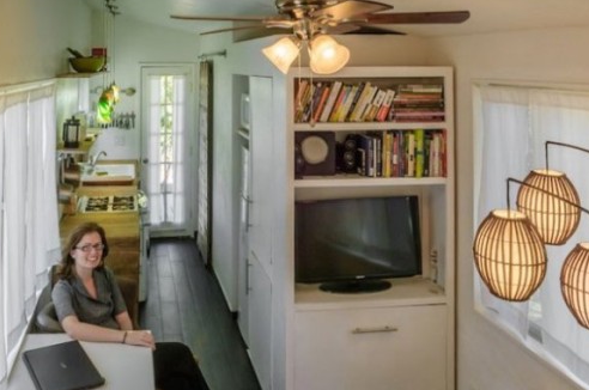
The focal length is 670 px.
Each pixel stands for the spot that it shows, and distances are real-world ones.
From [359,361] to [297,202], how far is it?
3.06ft

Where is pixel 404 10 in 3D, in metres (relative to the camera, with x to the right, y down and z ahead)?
(0.52, -0.88, 3.21)

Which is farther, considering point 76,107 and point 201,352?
point 76,107

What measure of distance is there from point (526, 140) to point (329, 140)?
1.12 meters

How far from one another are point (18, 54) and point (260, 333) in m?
2.28

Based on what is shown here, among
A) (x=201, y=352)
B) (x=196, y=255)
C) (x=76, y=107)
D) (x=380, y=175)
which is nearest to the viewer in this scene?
(x=380, y=175)

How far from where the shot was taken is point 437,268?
389cm

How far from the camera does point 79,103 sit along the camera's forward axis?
652 cm

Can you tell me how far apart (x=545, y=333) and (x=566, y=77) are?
3.56 feet

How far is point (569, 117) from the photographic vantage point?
2643 millimetres

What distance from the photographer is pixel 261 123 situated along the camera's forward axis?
4254 mm

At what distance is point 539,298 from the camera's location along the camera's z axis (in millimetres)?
2910

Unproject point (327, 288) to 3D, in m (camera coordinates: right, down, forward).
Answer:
(0.19, 0.53, 3.78)

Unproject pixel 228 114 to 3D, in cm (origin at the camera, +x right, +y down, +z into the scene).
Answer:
(-58, -70, 582)

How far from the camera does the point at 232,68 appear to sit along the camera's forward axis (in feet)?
18.2

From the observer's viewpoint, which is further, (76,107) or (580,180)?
(76,107)

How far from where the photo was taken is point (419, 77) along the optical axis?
3668 millimetres

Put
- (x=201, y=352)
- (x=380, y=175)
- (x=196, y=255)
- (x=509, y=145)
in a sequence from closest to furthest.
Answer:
(x=509, y=145), (x=380, y=175), (x=201, y=352), (x=196, y=255)

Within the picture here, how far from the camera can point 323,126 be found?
11.8ft

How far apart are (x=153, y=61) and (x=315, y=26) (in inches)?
242

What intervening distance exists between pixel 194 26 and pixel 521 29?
204 inches

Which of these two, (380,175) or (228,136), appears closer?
(380,175)

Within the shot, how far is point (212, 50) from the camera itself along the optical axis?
6940 millimetres
